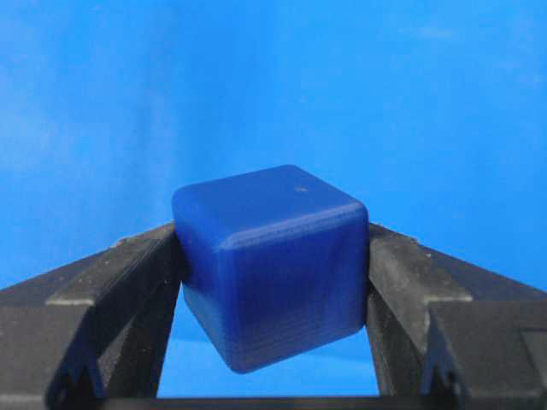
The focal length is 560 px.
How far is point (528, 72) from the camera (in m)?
0.369
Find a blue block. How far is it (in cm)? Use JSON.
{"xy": [273, 264], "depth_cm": 12.3}
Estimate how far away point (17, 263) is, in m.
0.313
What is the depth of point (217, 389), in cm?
29.6
